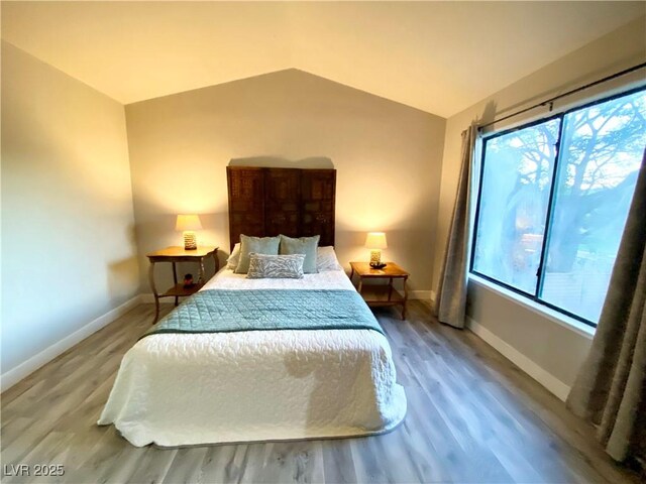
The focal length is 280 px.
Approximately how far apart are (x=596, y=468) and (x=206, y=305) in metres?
2.46

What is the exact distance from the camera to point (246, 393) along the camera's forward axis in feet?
5.18

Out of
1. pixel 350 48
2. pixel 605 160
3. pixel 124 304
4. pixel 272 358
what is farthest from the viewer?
pixel 124 304

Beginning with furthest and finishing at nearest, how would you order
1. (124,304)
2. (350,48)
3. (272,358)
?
1. (124,304)
2. (350,48)
3. (272,358)

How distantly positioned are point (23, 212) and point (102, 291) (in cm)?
113

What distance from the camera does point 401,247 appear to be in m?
3.77

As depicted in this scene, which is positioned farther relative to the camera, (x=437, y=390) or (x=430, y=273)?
(x=430, y=273)

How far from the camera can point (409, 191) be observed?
3.67 m

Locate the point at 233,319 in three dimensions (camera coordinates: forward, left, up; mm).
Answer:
(1822, 583, -504)

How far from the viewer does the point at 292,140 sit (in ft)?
11.4

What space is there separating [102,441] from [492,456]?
2.17 metres

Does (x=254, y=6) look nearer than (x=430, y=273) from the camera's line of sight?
Yes

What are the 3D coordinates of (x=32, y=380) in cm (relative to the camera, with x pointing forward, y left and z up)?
(208, 216, -103)

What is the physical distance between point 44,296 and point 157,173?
1709mm

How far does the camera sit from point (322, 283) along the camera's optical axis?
260cm

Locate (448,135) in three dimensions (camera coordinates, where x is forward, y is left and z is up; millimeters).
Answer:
(3521, -1584, 1343)

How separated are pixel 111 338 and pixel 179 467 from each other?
1881 millimetres

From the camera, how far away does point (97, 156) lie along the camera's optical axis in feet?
9.35

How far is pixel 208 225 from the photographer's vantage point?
352cm

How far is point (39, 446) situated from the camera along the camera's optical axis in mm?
1536

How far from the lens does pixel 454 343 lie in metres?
2.73

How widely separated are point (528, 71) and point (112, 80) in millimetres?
3737

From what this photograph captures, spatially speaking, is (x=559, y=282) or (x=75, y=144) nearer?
(x=559, y=282)
